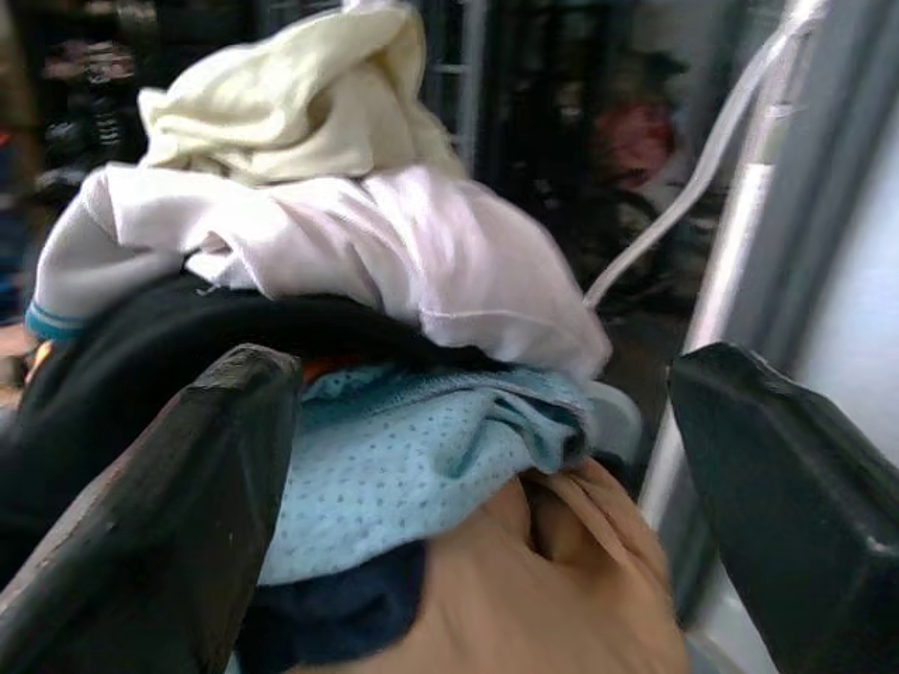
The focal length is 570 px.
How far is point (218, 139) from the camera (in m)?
0.277
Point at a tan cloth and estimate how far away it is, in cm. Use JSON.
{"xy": [311, 101], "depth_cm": 27.4}
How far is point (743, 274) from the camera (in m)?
0.680
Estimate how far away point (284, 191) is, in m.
0.262
